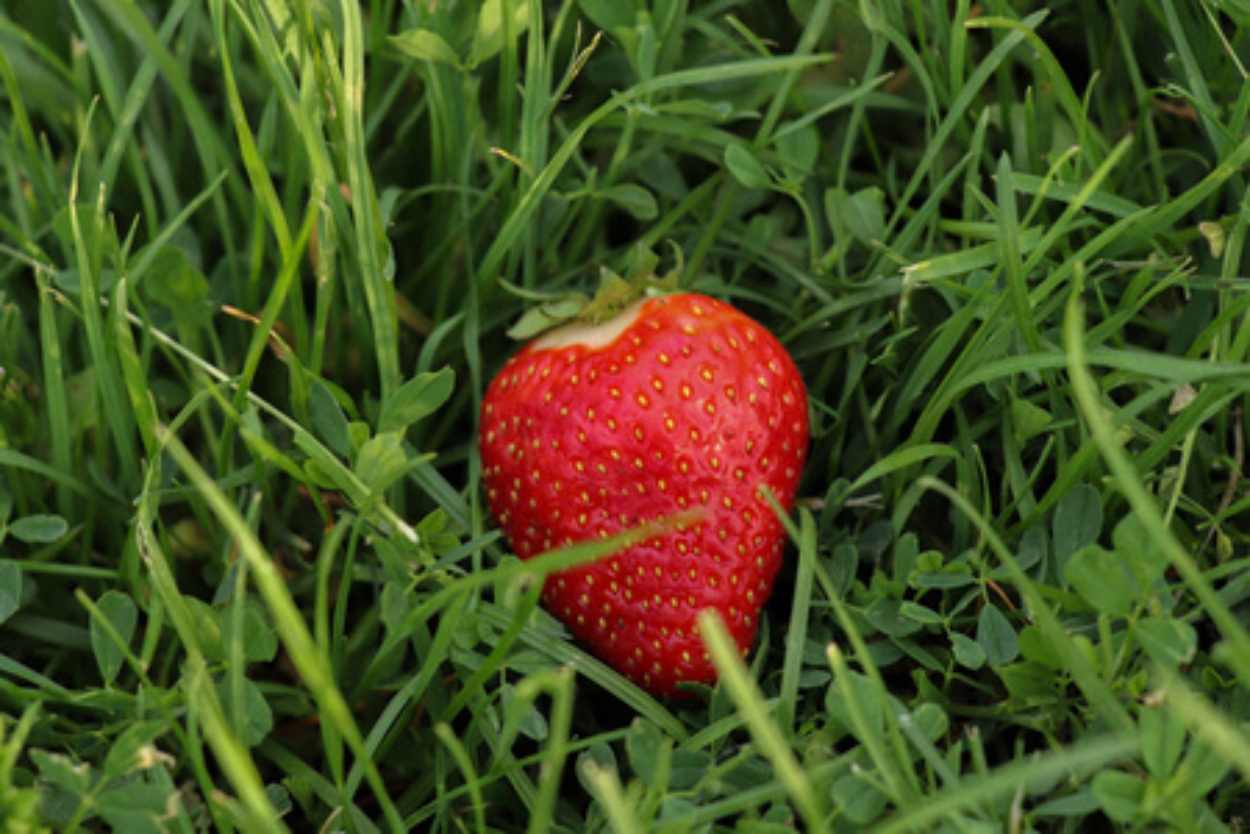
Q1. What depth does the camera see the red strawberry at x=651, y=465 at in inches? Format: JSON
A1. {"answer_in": 7.9}

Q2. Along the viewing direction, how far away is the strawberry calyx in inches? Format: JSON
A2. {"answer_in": 8.3}

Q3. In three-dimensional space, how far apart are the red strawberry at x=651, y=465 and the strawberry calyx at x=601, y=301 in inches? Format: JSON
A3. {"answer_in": 0.8}

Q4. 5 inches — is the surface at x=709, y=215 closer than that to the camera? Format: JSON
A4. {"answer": false}

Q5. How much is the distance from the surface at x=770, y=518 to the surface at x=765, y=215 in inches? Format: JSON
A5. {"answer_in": 1.7}

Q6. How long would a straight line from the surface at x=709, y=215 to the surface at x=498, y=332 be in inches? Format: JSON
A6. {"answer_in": 1.1}

